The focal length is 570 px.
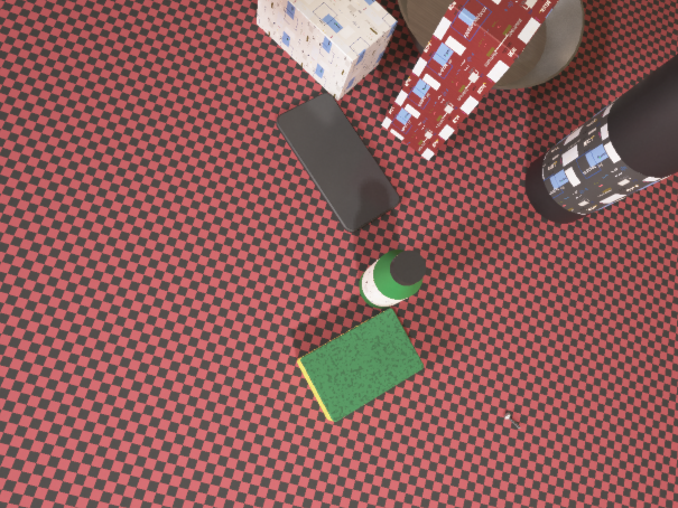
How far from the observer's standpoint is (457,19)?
1.453ft

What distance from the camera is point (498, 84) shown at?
678mm

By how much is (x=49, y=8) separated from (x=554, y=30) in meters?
0.581

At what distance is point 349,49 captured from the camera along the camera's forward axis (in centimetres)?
56.1

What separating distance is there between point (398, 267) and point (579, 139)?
0.234 meters

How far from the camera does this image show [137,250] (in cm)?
56.3

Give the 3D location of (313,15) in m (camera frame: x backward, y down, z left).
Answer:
(-0.562, -0.238, 0.025)

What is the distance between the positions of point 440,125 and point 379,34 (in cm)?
11.2

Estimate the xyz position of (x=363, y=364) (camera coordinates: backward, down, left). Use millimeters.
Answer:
(-541, 105, -24)

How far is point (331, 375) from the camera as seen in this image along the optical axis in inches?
21.01

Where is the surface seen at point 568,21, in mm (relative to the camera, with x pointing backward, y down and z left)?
(-686, -288, -285)

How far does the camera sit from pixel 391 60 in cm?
66.2

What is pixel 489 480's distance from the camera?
57.3 centimetres

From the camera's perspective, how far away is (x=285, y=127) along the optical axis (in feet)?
2.003

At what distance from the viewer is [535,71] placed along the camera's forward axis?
684 mm

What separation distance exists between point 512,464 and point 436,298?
0.616 ft
